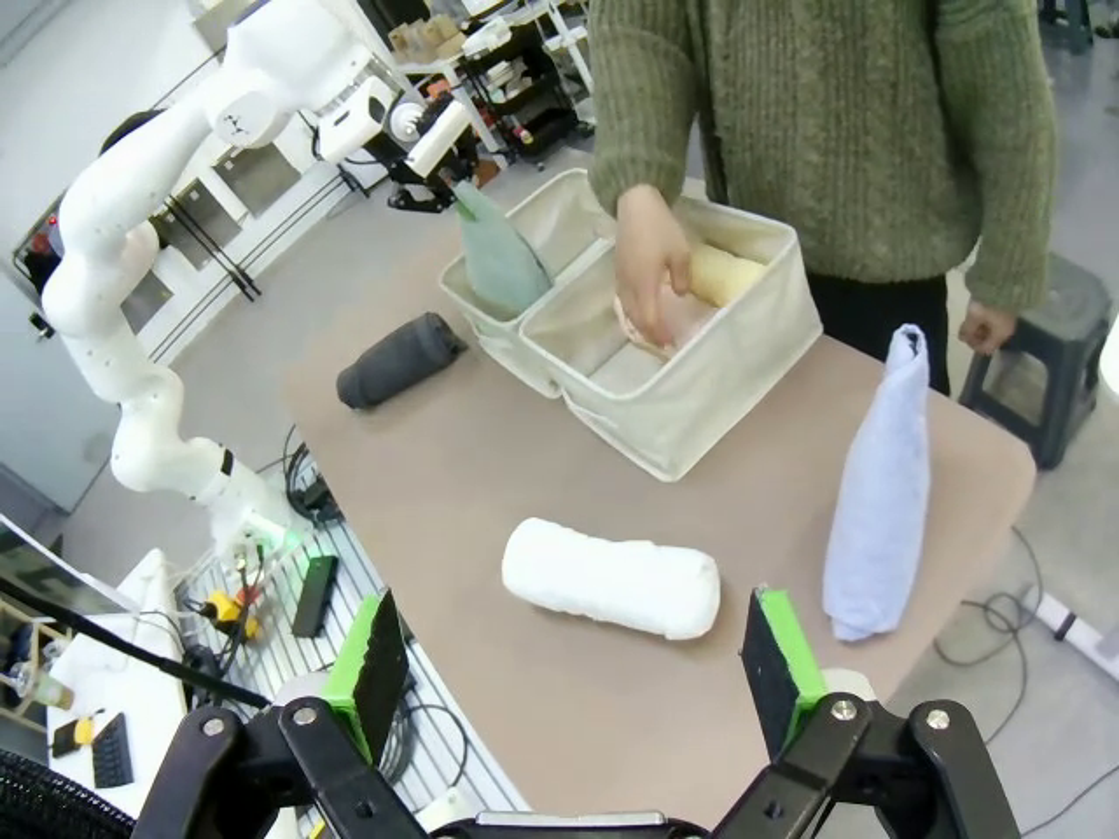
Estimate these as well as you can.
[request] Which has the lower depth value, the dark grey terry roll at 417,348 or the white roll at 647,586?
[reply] the white roll
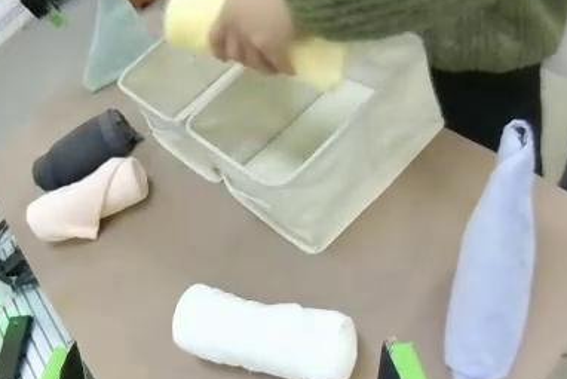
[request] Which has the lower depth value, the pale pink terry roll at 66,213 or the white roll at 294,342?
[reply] the white roll
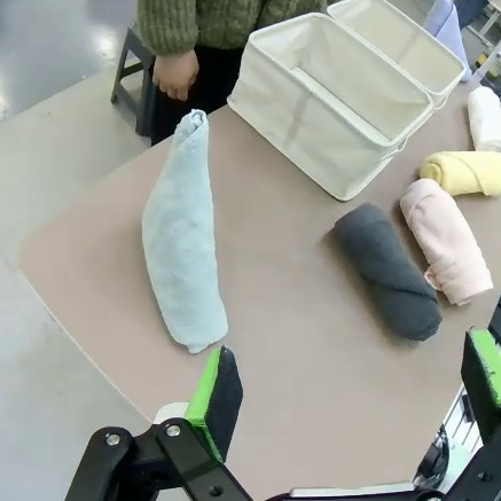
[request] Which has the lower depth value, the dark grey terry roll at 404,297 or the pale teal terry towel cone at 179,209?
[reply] the pale teal terry towel cone
